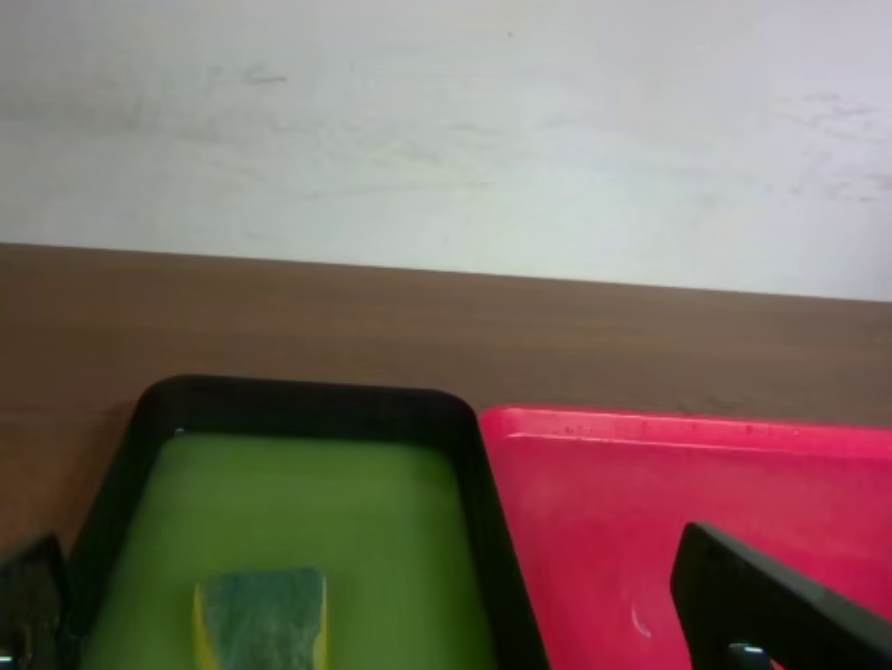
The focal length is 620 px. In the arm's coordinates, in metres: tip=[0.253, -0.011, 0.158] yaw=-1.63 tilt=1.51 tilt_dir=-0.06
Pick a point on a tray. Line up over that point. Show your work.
Tray: pixel (853, 502)
Spot straight below the gripper: below the picture
Gap right in the picture ≈ 0.322 m
Gap up in the picture ≈ 0.221 m
Picture right, in the arm's axes = (cos(yaw), sin(yaw)) = (cos(-1.63), sin(-1.63)) = (-0.059, -0.998)
Picture up, in the arm's axes = (-sin(yaw), cos(yaw)) = (0.998, -0.059)
Move = gap right * picture right + gap up * picture up = 0.322 * (-0.059, -0.998) + 0.221 * (0.998, -0.059) = (0.202, -0.334) m
Goal = tip + move = (0.253, -0.011) + (0.202, -0.334) = (0.455, -0.345) m
Length of the move = sqrt(0.202^2 + (-0.334)^2) = 0.390 m
Already lined up (within 0.02 m)? 0.390 >= 0.02, so no
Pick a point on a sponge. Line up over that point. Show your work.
Sponge: pixel (257, 608)
Spot straight below the gripper: below the picture
Gap right in the picture ≈ -0.032 m
Gap up in the picture ≈ 0.097 m
Picture right, in the arm's axes = (cos(yaw), sin(yaw)) = (cos(-1.63), sin(-1.63)) = (-0.059, -0.998)
Picture up, in the arm's axes = (-sin(yaw), cos(yaw)) = (0.998, -0.059)
Move = gap right * picture right + gap up * picture up = -0.032 * (-0.059, -0.998) + 0.097 * (0.998, -0.059) = (0.099, 0.026) m
Goal = tip + move = (0.253, -0.011) + (0.099, 0.026) = (0.352, 0.015) m
Length of the move = sqrt(0.099^2 + 0.026^2) = 0.102 m
Already lined up (within 0.02 m)? 0.102 >= 0.02, so no
